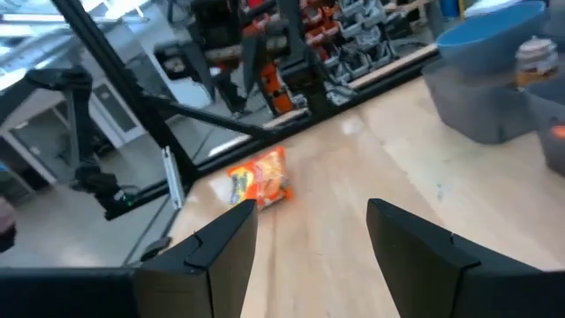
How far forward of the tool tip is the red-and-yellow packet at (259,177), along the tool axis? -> About 33.7 cm, forward only.
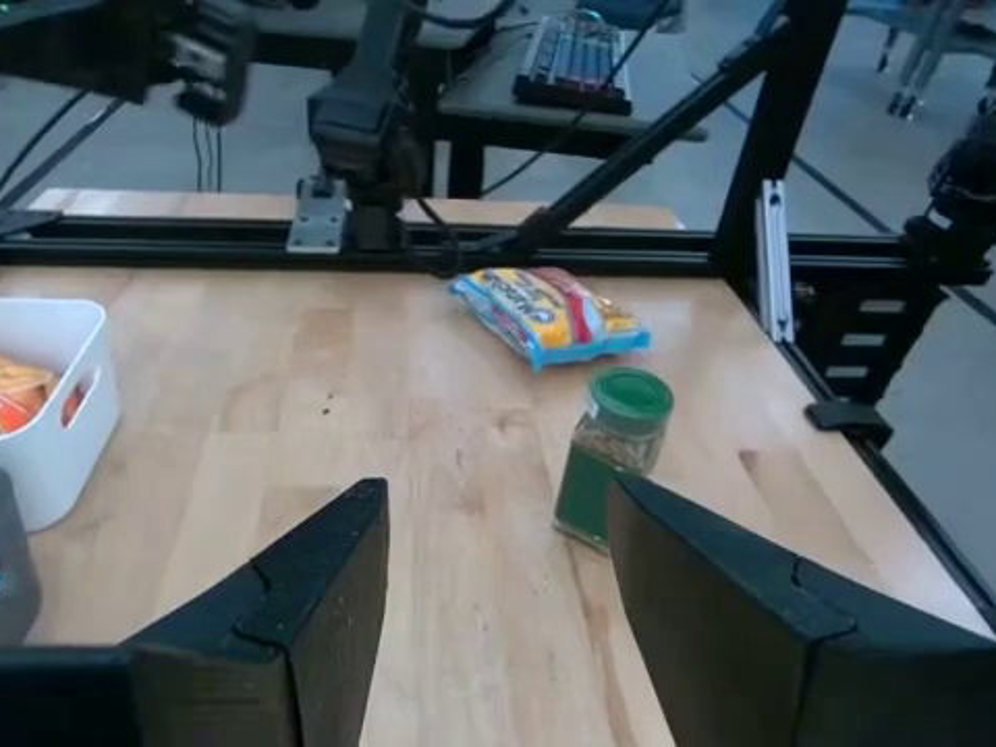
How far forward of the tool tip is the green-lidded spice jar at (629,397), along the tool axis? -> About 23.4 cm, forward only.
